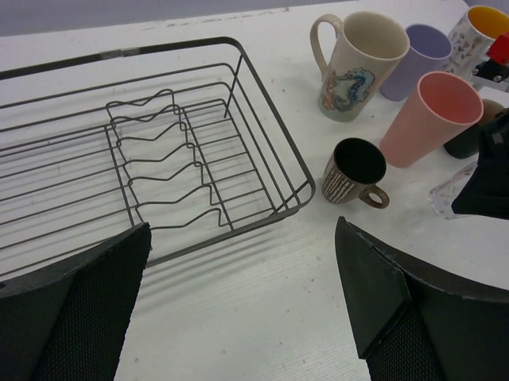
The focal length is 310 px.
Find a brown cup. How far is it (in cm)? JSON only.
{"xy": [355, 167], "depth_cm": 41.6}
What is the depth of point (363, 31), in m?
0.430
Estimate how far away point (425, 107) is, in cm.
37.1
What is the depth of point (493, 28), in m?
0.506
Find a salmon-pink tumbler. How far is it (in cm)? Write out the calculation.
Pixel: (444, 105)
Endpoints: (410, 94), (442, 143)
Size in the image = √((442 − 410)² + (143 − 94)²) = 59 px
True size ≈ 7.6 cm
Depth = focal length × true size / size in the image = 310 × 7.6 / 59 = 39.9 cm
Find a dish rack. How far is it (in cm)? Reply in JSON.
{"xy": [67, 188], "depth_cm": 39.8}
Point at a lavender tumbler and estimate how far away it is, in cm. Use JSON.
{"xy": [430, 51], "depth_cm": 49.1}
